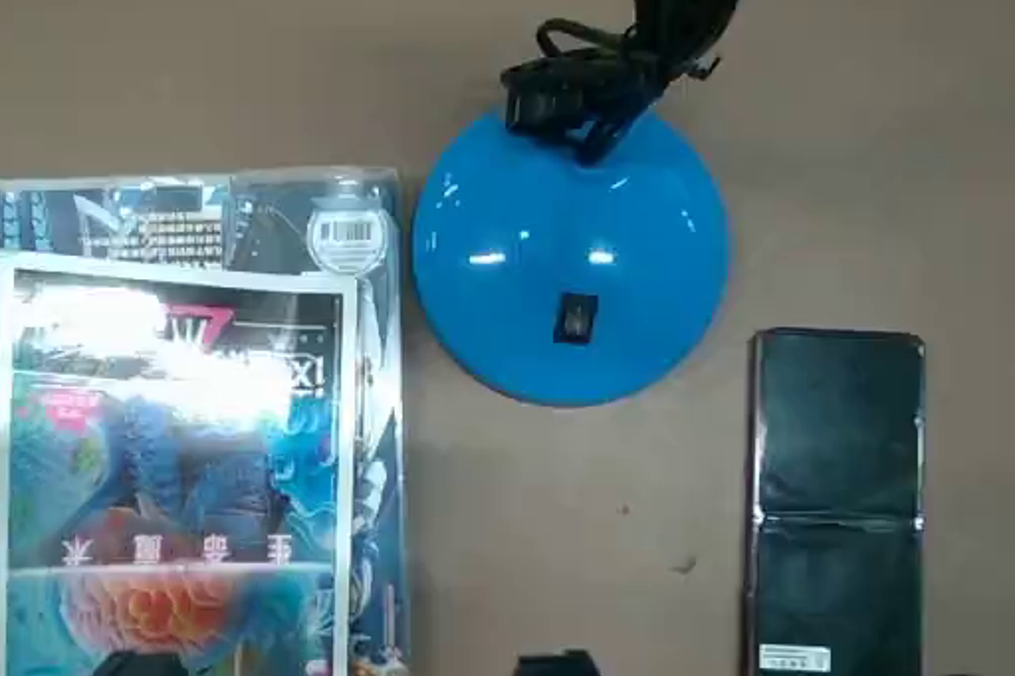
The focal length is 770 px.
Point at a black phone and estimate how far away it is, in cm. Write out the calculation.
Position in the image: (833, 645)
Edge pixels: (747, 522), (922, 524)
Span in the image = sqrt((922 - 747)**2 + (524 - 522)**2) = 175 px
Actual span ~ 7.6 cm
Depth = focal length * actual span / span in the image = 770 * 7.6 / 175 = 33.4 cm
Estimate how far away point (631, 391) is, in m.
0.334
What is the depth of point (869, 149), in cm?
34.4
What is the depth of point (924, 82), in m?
0.345
